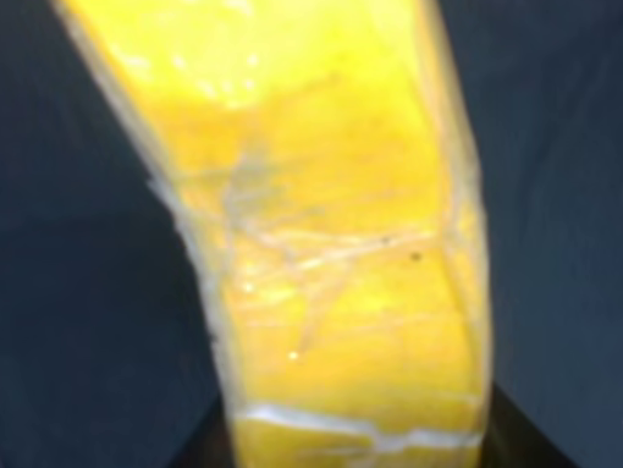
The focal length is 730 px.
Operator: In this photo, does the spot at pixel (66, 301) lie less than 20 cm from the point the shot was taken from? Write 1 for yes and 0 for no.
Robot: 0
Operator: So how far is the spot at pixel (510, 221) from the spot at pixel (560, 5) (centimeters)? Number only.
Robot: 9.0
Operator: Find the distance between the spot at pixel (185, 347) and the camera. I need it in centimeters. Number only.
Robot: 32.6
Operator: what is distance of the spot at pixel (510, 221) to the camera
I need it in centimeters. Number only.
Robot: 31.9
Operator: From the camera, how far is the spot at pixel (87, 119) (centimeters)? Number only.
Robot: 30.2
